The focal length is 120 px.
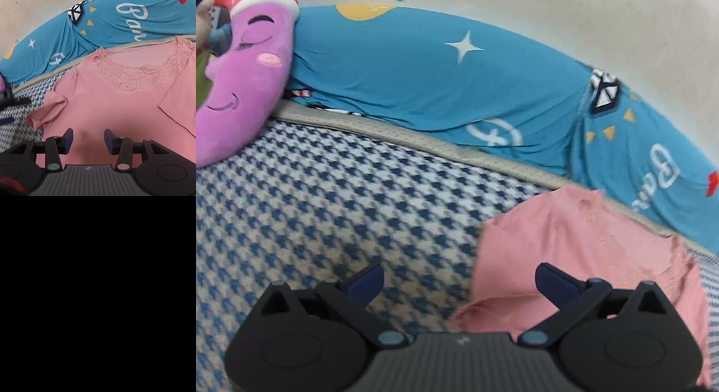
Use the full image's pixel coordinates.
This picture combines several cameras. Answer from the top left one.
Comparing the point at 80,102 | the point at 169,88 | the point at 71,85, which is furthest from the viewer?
the point at 71,85

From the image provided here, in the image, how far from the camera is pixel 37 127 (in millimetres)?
232

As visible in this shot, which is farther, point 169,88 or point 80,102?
point 80,102

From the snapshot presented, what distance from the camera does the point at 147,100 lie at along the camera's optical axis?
186mm

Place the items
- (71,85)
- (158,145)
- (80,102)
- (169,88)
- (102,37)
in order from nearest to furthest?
(158,145), (169,88), (80,102), (71,85), (102,37)

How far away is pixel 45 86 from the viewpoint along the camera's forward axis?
0.358 m

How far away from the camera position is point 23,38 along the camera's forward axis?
1.397ft

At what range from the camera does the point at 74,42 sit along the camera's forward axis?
0.335 metres

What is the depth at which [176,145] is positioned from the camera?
0.414 feet

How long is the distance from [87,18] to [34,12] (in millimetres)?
259

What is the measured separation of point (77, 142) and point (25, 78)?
42.4 centimetres

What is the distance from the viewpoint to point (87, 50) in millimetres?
347

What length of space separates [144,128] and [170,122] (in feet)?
0.136

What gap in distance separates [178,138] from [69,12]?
0.407 metres

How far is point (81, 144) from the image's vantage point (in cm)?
18.5

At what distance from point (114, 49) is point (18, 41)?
0.469 meters

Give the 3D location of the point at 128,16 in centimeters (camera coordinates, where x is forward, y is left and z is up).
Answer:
(26.1, -8.7, 22.3)

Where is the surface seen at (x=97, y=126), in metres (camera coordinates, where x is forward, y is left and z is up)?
(0.194, 0.000, -0.047)

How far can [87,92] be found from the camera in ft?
0.809

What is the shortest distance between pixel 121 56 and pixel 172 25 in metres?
0.195

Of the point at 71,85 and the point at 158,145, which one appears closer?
the point at 158,145

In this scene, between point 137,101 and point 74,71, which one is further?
point 74,71

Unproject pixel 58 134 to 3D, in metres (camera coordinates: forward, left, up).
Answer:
(0.213, 0.075, -0.071)
